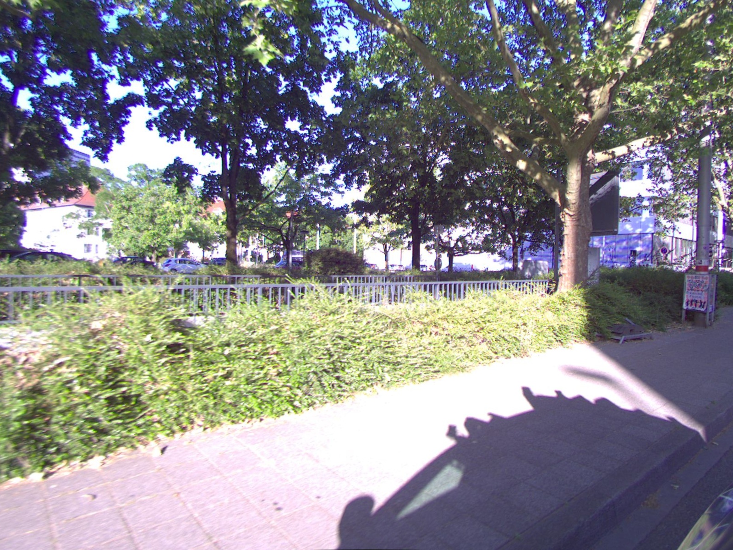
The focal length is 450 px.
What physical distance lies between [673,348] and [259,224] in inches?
1017

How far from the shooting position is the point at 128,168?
235 feet

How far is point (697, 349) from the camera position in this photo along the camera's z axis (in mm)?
7608

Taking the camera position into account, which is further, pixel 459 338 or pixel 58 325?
pixel 459 338

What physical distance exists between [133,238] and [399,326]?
54.5 m

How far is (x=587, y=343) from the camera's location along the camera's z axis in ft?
25.7

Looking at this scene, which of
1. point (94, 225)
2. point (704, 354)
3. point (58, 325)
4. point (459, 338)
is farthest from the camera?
point (94, 225)

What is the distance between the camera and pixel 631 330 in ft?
27.4

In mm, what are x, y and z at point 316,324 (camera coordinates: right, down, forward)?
(-539, 517, 4966)

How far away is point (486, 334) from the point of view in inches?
257

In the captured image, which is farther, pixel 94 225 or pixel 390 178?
pixel 94 225

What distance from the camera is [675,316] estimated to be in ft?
35.9

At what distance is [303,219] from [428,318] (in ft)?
77.3

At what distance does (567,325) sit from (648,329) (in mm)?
3203

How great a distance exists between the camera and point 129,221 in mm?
54087

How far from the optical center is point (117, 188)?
219ft

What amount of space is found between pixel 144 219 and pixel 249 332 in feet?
190

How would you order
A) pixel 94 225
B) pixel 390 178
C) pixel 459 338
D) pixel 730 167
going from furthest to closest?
pixel 94 225
pixel 730 167
pixel 390 178
pixel 459 338

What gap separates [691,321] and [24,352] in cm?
1346

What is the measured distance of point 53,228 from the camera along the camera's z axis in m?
74.4

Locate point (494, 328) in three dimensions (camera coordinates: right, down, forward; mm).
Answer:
(1850, 745, 6557)

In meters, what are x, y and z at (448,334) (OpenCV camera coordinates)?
(1.12, 0.79, 6.22)

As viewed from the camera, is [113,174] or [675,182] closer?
[675,182]
